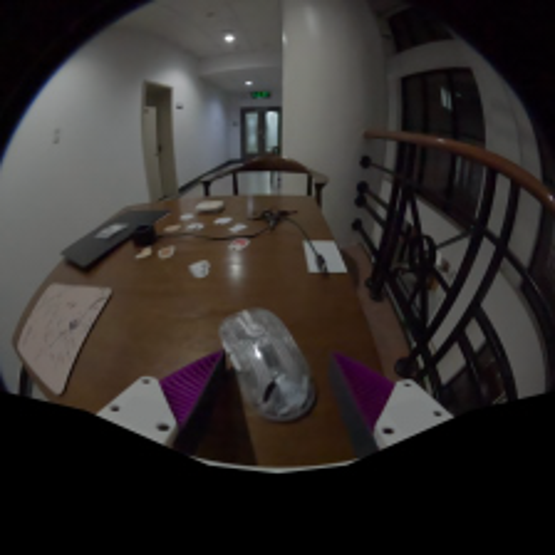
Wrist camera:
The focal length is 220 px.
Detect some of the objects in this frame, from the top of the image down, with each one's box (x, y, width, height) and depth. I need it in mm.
1. wooden chair: [201, 154, 126, 54], 884 mm
2. white paper sheet: [302, 240, 45, 33], 385 mm
3. small sticker: [159, 245, 17, 15], 376 mm
4. small sticker: [188, 260, 23, 18], 329 mm

